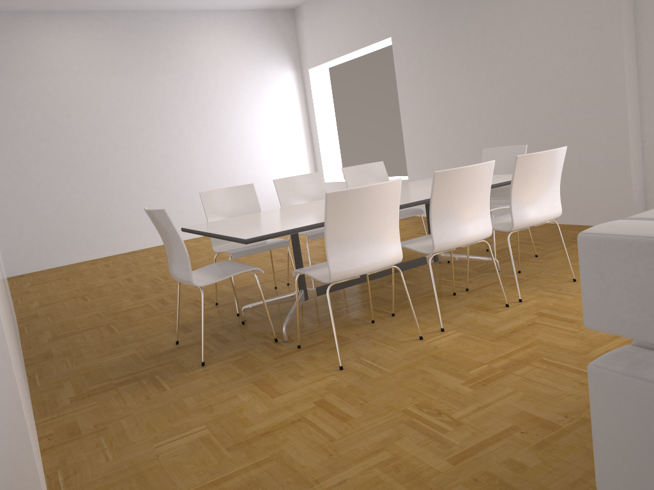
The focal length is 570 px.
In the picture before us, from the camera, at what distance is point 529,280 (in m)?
4.05

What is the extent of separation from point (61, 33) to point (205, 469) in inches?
297

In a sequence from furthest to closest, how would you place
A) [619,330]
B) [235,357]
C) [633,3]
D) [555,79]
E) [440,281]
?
[555,79]
[633,3]
[440,281]
[235,357]
[619,330]

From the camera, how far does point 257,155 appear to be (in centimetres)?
949

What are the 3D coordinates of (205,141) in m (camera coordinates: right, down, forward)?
(-1.93, -1.47, 9.02)

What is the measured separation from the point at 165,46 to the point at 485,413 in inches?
311

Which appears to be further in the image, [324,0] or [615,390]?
[324,0]

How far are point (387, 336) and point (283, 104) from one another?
7.02 meters

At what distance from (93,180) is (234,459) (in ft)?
22.7

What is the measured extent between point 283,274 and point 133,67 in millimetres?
4811

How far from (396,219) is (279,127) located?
22.6ft

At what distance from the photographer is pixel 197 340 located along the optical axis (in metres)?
3.78

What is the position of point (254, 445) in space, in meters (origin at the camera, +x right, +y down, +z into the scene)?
(-0.29, 0.86, 2.30)

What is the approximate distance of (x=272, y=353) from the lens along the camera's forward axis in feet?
10.9

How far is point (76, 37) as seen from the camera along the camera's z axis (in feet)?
26.2

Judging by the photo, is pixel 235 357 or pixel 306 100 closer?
pixel 235 357

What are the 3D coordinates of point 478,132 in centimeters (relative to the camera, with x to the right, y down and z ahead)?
(177, -118, 662)

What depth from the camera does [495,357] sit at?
9.24 ft

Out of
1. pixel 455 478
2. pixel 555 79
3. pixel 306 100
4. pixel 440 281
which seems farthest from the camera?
pixel 306 100

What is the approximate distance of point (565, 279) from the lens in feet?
12.9

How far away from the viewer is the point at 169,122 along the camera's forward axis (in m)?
8.71

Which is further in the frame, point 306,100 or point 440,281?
point 306,100

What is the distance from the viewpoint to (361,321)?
3681mm
